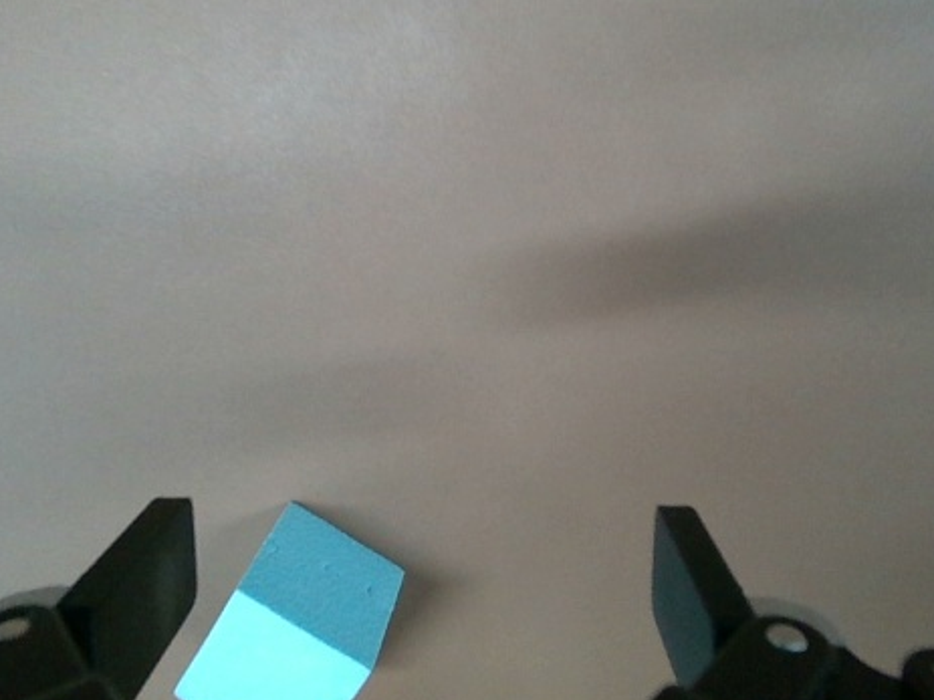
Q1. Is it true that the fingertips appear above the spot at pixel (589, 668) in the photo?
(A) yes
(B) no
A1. A

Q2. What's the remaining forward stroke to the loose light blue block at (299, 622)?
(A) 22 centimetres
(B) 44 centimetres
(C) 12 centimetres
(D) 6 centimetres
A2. C

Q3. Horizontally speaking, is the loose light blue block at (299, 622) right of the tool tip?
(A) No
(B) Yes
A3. A

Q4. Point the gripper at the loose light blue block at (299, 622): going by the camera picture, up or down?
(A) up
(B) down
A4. B

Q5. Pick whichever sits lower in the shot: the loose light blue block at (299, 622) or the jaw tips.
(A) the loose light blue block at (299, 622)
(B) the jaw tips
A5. A

